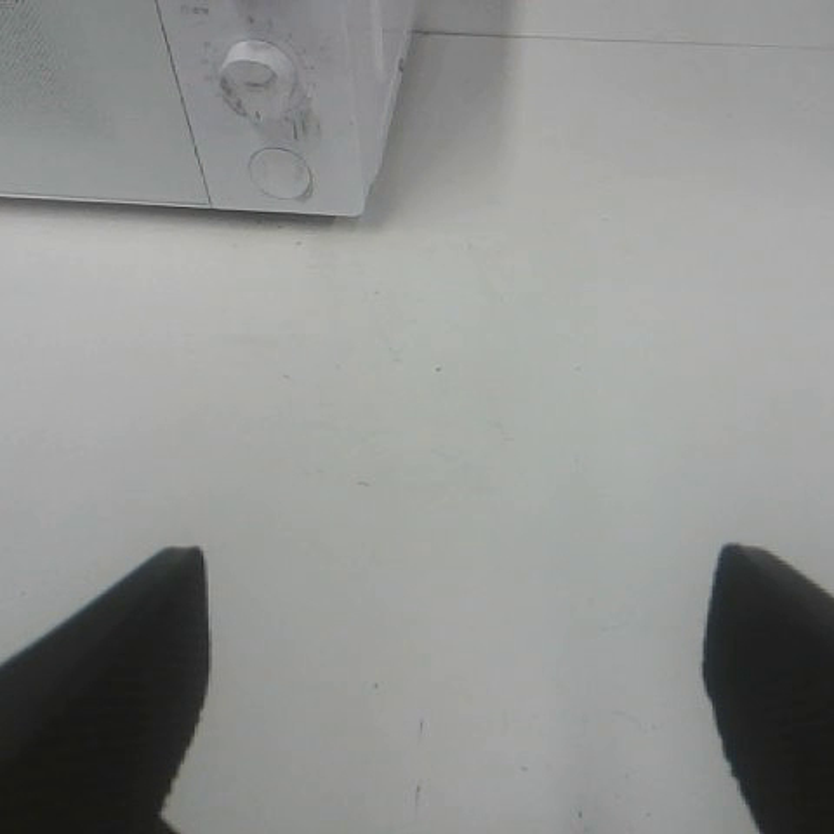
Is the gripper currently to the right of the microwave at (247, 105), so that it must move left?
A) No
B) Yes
B
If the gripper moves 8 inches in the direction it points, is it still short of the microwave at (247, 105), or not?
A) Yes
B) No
A
